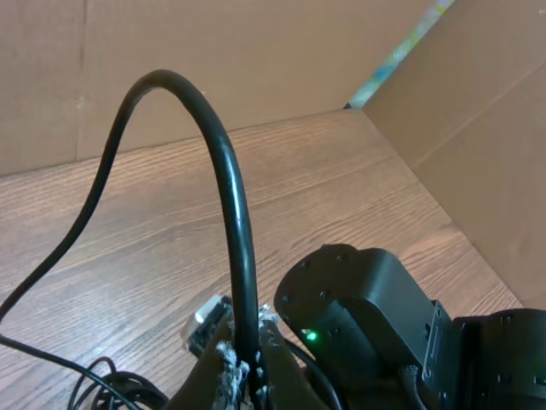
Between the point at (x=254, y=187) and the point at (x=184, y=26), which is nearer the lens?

The point at (x=184, y=26).

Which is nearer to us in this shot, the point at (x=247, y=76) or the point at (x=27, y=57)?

The point at (x=27, y=57).

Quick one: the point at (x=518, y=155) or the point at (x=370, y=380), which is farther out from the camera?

The point at (x=518, y=155).

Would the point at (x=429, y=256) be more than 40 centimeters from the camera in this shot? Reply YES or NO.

YES.

